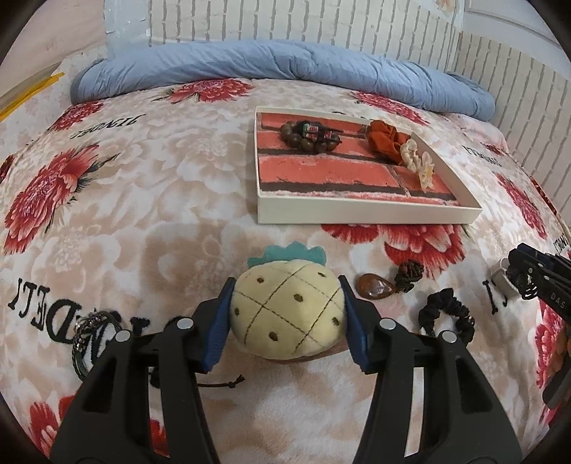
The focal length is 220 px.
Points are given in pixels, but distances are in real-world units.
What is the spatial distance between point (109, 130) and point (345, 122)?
0.494 metres

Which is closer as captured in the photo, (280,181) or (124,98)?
(280,181)

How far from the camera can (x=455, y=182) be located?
0.288m

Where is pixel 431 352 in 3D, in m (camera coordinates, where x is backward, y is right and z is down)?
(-0.059, 0.055, 0.047)

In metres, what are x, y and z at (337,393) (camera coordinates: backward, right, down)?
(-0.117, 0.035, 0.114)

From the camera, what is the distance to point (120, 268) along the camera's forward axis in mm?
154

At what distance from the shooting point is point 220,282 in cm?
16.4

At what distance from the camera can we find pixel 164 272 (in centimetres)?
16.1

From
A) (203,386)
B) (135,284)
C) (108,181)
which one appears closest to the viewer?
(203,386)

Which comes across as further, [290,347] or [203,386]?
[203,386]

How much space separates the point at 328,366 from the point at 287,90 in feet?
2.075

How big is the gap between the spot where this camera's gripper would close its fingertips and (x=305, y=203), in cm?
8.2

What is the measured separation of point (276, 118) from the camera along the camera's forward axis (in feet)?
1.137

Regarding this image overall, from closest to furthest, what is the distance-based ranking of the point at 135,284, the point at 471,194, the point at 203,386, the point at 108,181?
1. the point at 203,386
2. the point at 135,284
3. the point at 108,181
4. the point at 471,194

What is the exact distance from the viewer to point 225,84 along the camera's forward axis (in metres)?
0.534

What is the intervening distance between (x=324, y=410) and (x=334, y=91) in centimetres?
75.7

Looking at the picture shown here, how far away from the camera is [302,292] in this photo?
0.092 meters

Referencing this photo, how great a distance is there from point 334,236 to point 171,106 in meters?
0.478

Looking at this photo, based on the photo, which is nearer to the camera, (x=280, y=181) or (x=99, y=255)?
(x=99, y=255)

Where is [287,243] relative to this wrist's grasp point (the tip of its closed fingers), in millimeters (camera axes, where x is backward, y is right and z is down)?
(-67, 2, -20)

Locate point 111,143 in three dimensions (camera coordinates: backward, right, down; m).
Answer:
(-0.294, -0.323, -0.156)

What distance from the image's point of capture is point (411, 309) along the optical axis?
0.535 ft

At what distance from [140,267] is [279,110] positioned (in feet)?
1.043

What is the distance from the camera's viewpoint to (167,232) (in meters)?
0.186

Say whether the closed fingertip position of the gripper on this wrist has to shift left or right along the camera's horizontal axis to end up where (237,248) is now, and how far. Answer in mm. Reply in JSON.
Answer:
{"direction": "left", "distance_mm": 41}

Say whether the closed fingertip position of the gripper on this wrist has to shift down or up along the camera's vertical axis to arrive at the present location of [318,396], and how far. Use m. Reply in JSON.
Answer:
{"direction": "down", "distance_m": 0.078}

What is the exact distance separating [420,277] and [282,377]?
14.4 centimetres
